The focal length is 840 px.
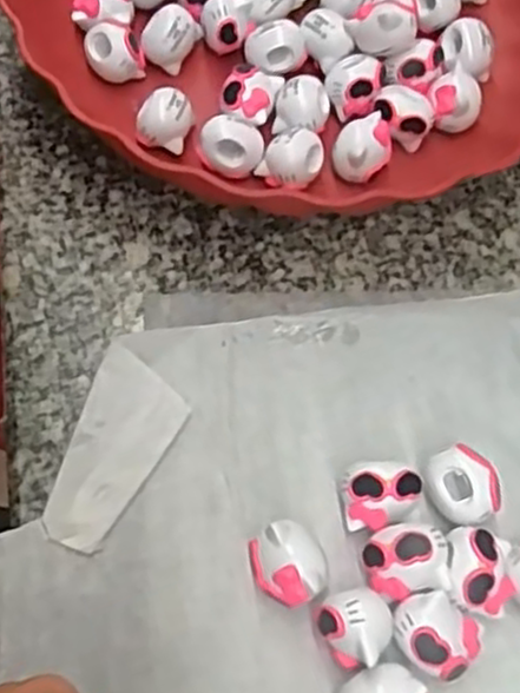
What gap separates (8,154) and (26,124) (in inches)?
0.66

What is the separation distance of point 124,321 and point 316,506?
0.318ft

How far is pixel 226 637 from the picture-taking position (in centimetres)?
27.3

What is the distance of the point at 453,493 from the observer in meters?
0.287

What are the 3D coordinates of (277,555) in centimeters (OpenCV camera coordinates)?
(0.5, 6.4, 26.6)

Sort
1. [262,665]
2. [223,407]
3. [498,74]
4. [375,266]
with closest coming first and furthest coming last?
[262,665] < [223,407] < [375,266] < [498,74]

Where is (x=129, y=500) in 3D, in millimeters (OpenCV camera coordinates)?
(-44, 51, 285)

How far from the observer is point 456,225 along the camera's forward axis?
0.345 m

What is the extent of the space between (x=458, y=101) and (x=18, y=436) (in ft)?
0.707

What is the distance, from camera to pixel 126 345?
30.2cm

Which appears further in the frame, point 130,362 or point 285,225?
point 285,225

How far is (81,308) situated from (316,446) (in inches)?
3.96

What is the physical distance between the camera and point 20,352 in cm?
30.4

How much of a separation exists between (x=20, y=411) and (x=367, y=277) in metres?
0.141

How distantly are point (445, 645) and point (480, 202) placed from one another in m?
0.176

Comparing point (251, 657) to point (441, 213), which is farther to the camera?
point (441, 213)

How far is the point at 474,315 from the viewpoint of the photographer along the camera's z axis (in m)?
0.314

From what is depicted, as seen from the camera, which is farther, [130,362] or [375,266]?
[375,266]

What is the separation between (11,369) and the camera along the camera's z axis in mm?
303

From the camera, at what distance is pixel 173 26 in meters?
0.342

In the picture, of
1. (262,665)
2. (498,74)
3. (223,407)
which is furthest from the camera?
(498,74)

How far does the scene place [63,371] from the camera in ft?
0.996

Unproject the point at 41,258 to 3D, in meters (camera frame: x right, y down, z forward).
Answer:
(-0.085, -0.034, 0.321)
